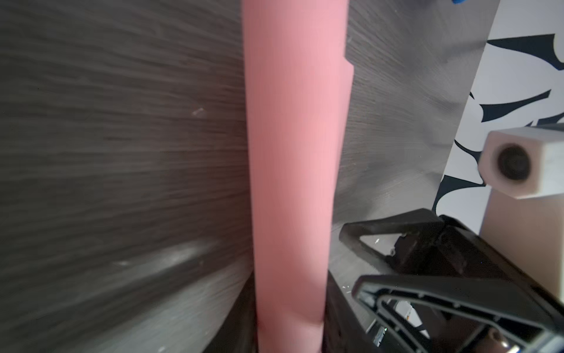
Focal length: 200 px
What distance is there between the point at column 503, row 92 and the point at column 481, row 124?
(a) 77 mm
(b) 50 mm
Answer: a
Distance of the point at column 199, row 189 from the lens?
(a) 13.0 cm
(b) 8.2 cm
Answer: b
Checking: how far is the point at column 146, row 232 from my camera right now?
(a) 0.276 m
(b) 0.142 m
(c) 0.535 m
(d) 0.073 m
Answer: d
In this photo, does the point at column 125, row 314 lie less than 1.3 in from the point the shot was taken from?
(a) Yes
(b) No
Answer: b
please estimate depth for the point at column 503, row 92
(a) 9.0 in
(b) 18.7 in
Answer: b
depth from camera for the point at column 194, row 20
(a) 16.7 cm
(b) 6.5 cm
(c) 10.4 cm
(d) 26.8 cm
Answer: b
